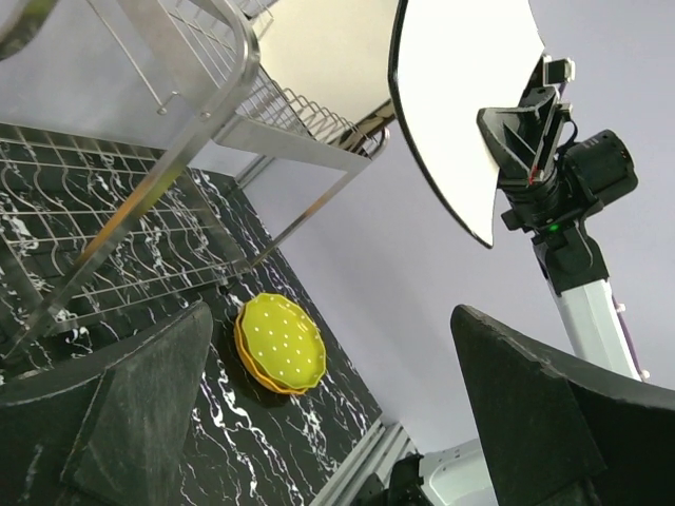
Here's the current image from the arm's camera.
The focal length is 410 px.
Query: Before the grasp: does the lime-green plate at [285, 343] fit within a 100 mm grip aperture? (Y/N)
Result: N
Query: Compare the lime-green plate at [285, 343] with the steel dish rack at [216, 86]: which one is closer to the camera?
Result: the steel dish rack
